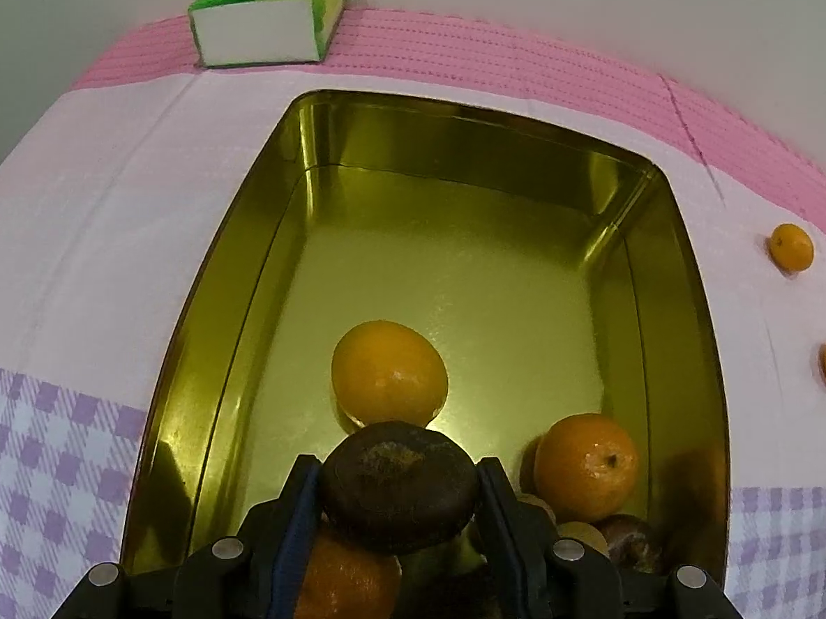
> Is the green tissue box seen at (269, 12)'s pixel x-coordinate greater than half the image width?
no
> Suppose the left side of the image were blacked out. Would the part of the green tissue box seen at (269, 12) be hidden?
yes
